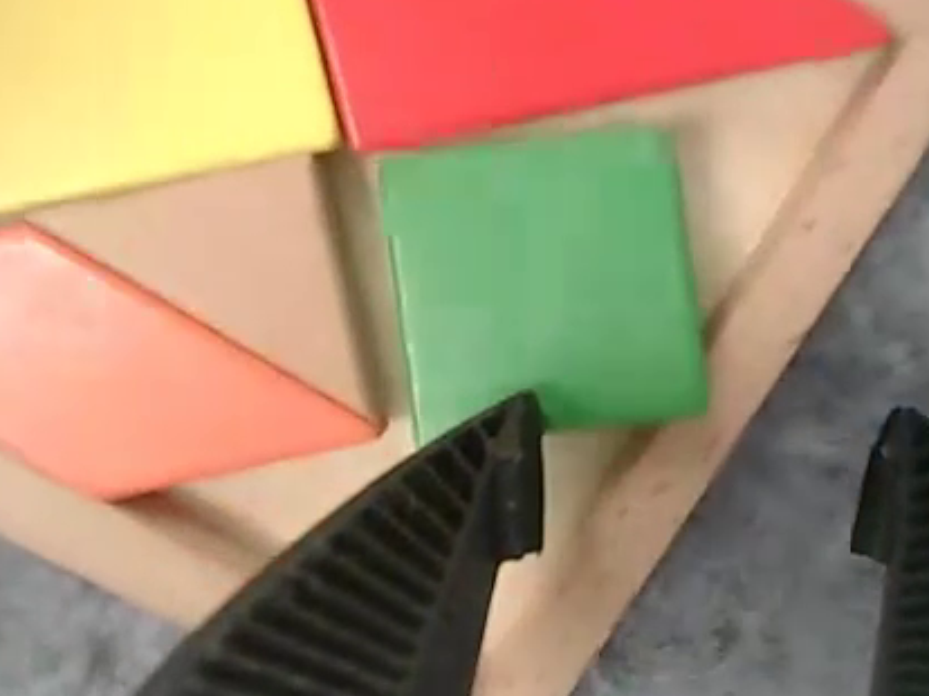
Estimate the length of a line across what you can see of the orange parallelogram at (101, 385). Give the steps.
Physical size ≈ 2.7 cm
Edge pixels: (49, 477), (155, 292)
Size in the image = √((155 − 49)² + (477 − 292)²) = 213 px
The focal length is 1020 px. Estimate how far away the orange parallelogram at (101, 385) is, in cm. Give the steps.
Distance = focal length × physical size / size in the image = 1020 × 2.7 / 213 = 12.9 cm
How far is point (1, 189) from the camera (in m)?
0.122
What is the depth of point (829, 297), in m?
0.144
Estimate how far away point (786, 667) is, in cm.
15.2
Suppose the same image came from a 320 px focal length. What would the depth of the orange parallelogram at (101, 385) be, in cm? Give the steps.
Distance = focal length × physical size / size in the image = 320 × 2.7 / 213 = 4.1 cm
